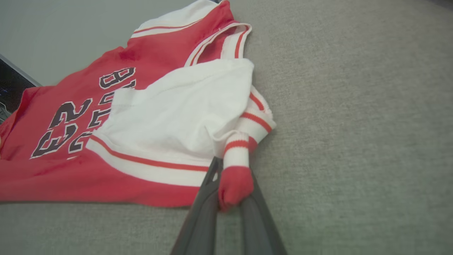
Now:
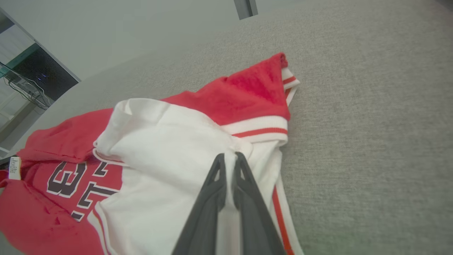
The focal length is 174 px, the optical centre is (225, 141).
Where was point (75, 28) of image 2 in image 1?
[36, 33]
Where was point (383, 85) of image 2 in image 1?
[337, 39]
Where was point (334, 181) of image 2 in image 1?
[304, 116]
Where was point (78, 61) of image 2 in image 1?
[40, 68]
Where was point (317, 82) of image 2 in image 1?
[282, 45]
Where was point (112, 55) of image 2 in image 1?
[78, 59]
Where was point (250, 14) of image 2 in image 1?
hidden
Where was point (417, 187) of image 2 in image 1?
[373, 107]
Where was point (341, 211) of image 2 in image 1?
[312, 137]
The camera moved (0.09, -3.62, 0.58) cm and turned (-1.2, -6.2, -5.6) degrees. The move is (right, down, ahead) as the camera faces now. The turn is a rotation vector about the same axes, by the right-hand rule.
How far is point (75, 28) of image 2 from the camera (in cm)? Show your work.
Match in image 1: (36, 33)
Lens distortion: too large to triangulate
Estimated depth: about 73.3 cm
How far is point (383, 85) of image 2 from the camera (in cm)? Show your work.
Match in image 1: (337, 39)
Lens distortion: too large to triangulate
Estimated depth: about 12.1 cm
